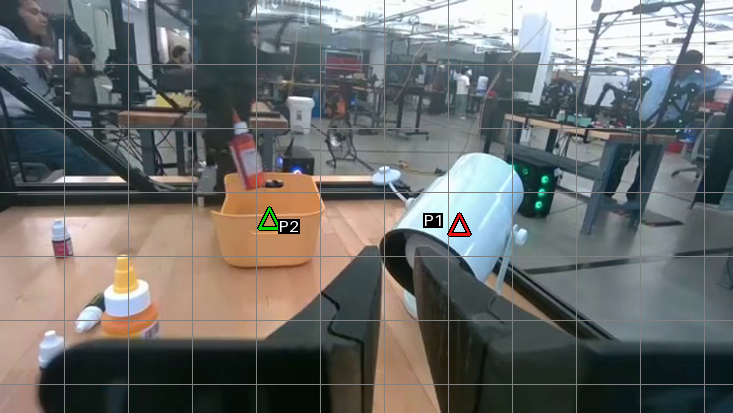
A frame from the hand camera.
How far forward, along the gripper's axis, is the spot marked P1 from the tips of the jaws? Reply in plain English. It's 22.2 centimeters.
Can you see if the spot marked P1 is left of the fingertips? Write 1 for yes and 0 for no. 0
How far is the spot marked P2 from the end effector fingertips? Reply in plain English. Something like 35.8 centimeters.
